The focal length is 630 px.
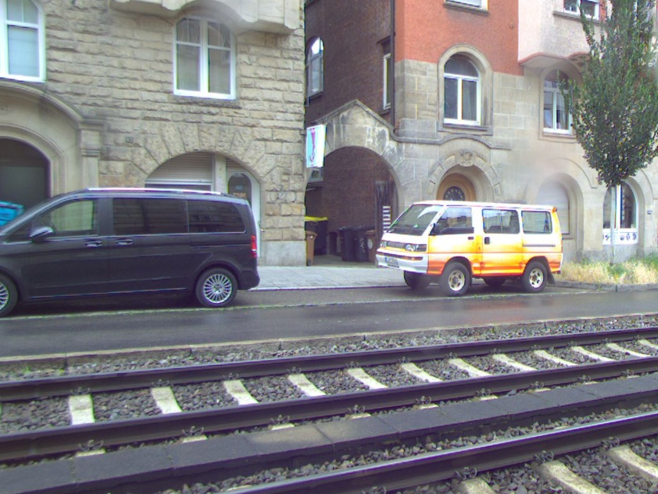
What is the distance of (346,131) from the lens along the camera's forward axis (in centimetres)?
1696

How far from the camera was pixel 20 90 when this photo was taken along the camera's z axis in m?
14.0

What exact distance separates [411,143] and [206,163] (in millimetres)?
5652

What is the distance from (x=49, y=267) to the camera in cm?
1015

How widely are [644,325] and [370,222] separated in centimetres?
1082

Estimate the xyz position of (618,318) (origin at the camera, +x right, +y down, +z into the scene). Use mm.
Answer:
(4552, 1087, 9432)

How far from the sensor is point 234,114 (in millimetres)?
15788

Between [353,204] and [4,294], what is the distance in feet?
40.1

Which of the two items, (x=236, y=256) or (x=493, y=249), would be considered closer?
(x=236, y=256)

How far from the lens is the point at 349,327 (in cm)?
780

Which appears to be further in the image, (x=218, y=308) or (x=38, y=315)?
(x=218, y=308)

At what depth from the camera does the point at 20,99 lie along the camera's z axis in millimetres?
14111

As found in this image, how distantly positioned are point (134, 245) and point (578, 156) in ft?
50.2

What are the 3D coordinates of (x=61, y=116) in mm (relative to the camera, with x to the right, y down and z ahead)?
(-5626, -2685, 14379)

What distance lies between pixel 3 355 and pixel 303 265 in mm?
7381

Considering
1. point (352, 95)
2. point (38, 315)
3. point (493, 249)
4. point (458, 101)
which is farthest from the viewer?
point (352, 95)

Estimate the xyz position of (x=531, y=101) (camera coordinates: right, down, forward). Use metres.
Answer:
(6.49, -4.50, 19.47)

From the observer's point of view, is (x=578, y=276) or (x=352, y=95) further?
(x=352, y=95)

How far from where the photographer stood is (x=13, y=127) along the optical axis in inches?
558

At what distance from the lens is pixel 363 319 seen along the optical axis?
9340 millimetres

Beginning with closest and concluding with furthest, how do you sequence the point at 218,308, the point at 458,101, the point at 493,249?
1. the point at 218,308
2. the point at 493,249
3. the point at 458,101

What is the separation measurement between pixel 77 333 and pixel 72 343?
0.15m

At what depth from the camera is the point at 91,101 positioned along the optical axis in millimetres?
14632
